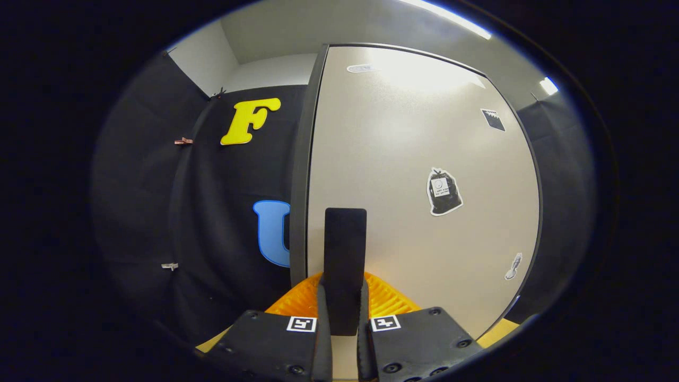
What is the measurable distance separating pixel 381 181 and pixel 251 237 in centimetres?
56.2

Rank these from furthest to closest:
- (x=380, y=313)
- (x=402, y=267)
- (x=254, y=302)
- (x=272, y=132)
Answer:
(x=272, y=132) → (x=254, y=302) → (x=402, y=267) → (x=380, y=313)

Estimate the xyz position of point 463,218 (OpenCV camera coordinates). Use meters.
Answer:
(0.128, 0.028, 0.143)

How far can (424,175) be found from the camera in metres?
0.154

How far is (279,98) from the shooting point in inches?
27.13

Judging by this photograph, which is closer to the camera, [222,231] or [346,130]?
[346,130]

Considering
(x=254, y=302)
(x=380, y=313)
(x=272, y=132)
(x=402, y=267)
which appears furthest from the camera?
(x=272, y=132)

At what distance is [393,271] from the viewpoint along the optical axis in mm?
143

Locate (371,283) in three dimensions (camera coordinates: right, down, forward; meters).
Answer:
(0.024, 0.076, 0.112)

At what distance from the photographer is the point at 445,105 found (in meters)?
0.163

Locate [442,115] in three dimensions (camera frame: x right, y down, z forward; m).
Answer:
(0.125, -0.110, 0.161)

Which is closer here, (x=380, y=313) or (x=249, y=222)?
(x=380, y=313)

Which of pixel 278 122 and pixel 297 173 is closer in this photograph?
pixel 297 173

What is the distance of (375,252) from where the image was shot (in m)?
0.148

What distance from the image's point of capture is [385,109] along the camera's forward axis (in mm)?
168

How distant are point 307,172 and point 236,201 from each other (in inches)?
21.57

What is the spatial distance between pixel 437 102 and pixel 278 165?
0.577 m

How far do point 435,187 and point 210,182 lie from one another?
2.535ft

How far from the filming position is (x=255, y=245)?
0.535 m

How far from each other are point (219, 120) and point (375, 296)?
0.993m

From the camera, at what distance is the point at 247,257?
521 mm

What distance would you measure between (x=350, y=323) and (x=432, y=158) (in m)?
0.184

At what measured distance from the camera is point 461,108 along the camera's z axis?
0.524ft
